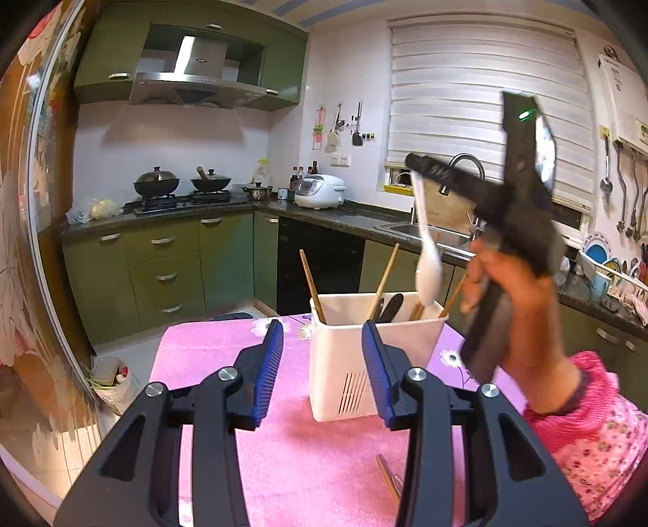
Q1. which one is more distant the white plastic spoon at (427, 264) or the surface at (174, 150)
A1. the surface at (174, 150)

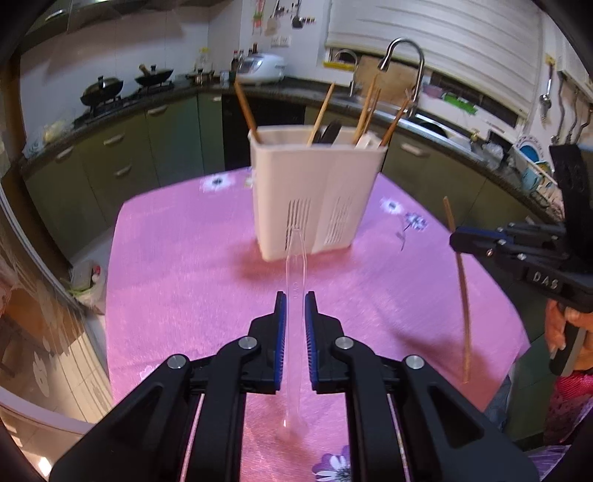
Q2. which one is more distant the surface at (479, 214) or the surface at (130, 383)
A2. the surface at (479, 214)

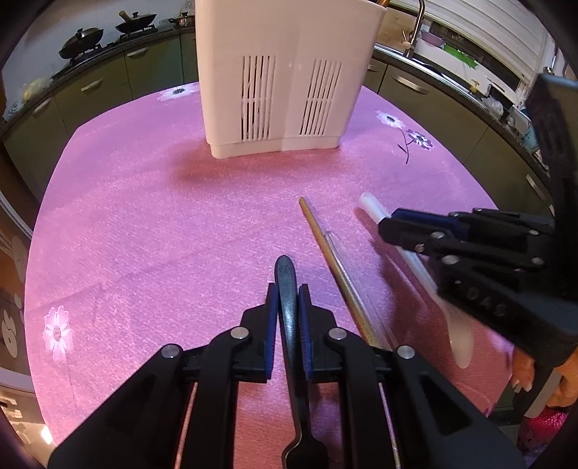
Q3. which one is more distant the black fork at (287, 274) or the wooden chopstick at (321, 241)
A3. the wooden chopstick

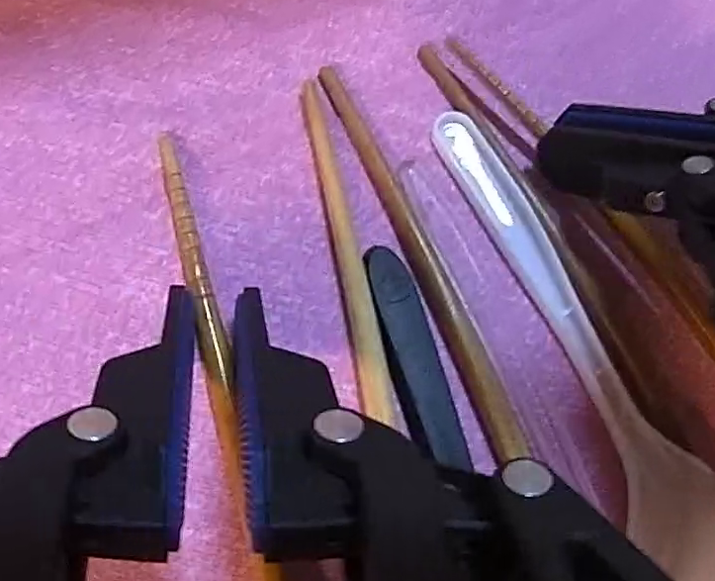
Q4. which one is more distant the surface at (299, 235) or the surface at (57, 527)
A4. the surface at (299, 235)

